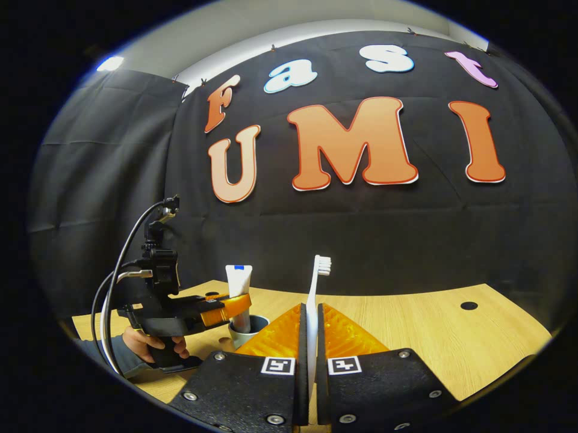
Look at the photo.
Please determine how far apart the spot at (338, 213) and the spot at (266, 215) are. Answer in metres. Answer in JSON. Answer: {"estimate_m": 0.252}
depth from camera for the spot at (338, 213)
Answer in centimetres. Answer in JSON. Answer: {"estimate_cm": 53.8}
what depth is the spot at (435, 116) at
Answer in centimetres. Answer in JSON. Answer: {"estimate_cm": 35.0}
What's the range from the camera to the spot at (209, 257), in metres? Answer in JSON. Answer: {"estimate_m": 0.744}
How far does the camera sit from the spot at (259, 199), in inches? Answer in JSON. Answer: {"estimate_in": 26.6}
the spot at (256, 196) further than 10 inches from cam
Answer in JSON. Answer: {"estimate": true}
